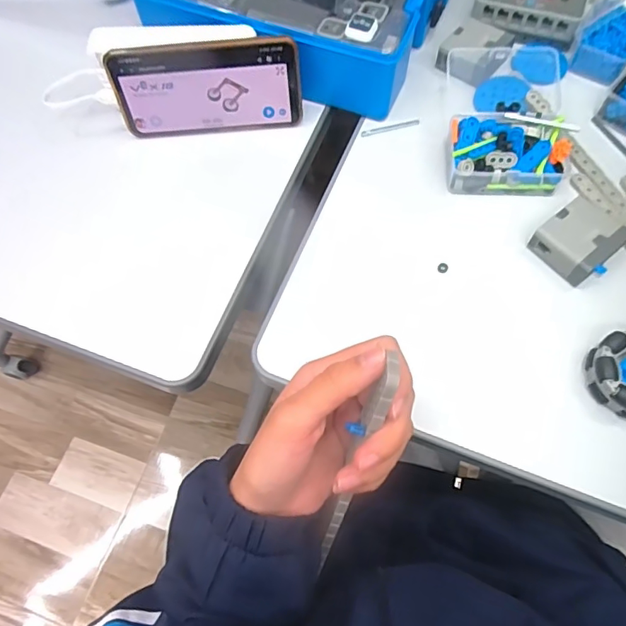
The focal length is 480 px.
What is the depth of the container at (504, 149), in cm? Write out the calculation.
Opposite edges: (449, 151), (570, 154)
Real span across the view ≈ 10.3 cm
Span in the image = √((570 - 449)² + (154 - 151)²) = 121 px
Depth = focal length × real span / span in the image = 480 × 10.3 / 121 = 40.9 cm
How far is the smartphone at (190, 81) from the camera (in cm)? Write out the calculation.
Opposite edges: (113, 93), (300, 78)
Real span across the view ≈ 16.5 cm
Span in the image = √((300 - 113)² + (93 - 78)²) = 188 px
Depth = focal length × real span / span in the image = 480 × 16.5 / 188 = 42.1 cm
